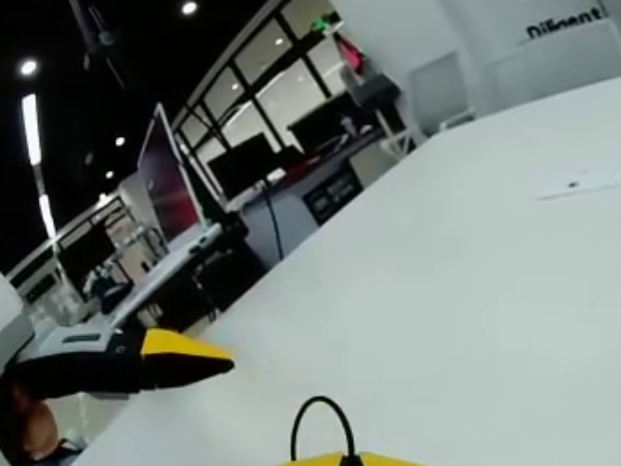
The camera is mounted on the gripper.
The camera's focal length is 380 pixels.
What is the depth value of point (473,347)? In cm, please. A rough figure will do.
About 21 centimetres.

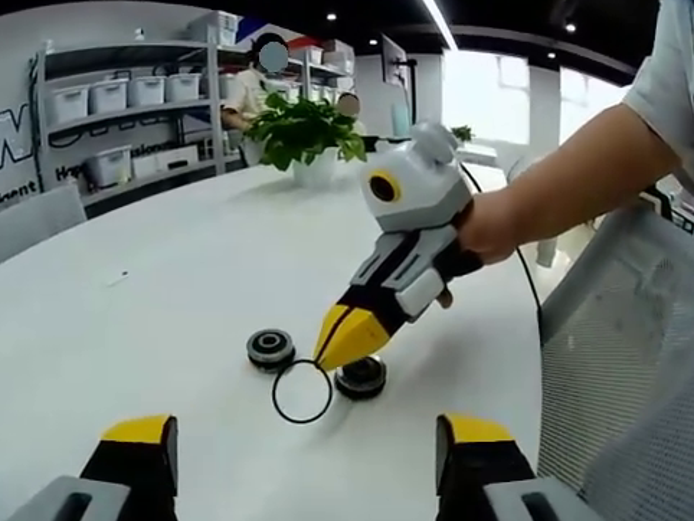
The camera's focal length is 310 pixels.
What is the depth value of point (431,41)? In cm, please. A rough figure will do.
About 455 centimetres.

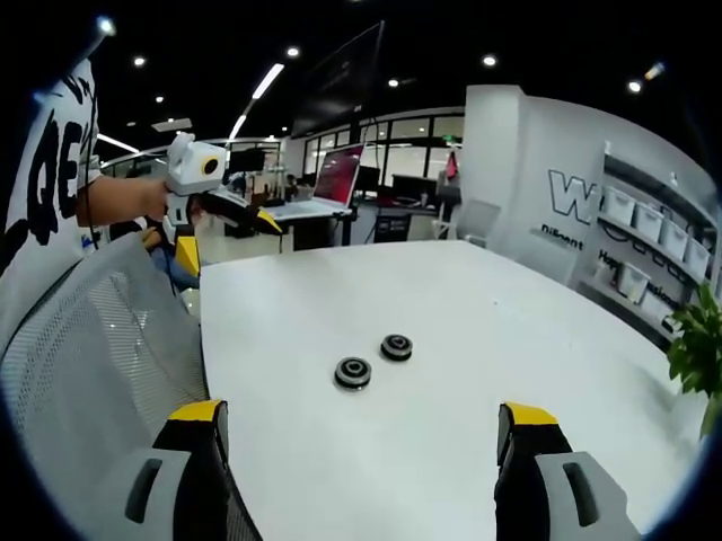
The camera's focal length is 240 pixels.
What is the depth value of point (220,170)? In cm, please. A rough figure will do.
About 25 centimetres.

